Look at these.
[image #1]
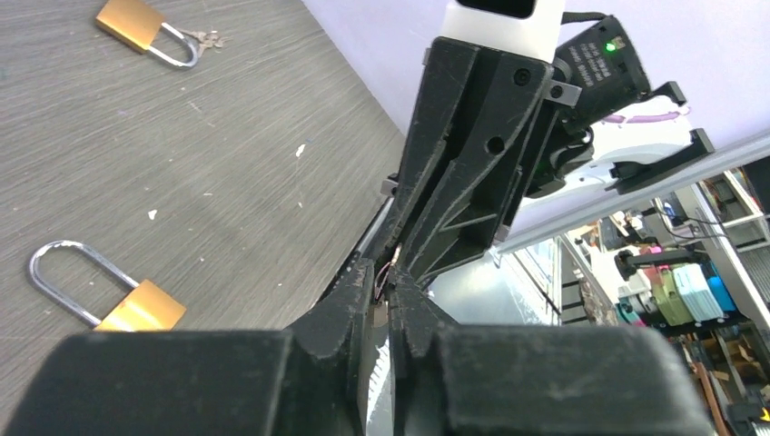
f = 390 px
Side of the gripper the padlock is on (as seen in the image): left
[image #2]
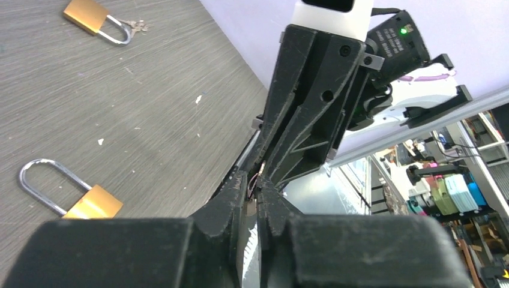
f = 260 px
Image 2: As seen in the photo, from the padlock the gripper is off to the right.
